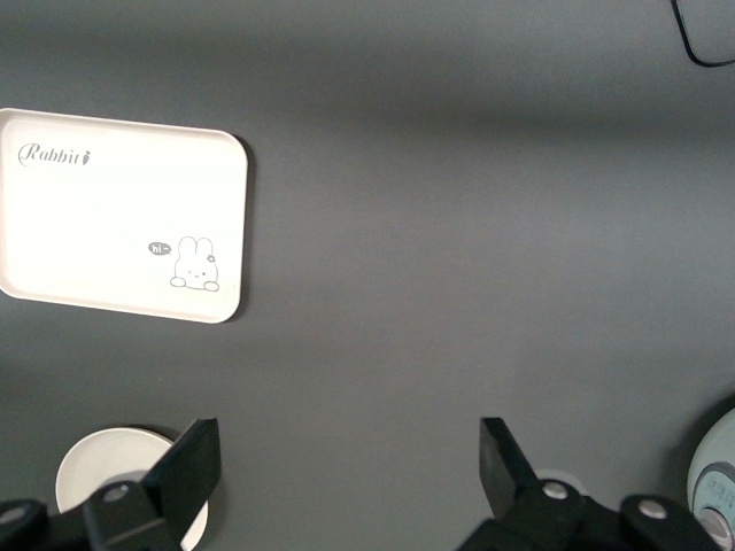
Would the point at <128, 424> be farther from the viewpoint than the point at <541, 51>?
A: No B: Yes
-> B
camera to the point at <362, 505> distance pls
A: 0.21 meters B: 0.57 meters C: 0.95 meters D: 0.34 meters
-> B
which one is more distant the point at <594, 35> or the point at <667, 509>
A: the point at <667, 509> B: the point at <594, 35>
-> B
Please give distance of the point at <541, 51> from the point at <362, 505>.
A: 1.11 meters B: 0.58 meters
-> B
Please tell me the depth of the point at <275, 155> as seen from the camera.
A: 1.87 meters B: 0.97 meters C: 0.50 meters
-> C
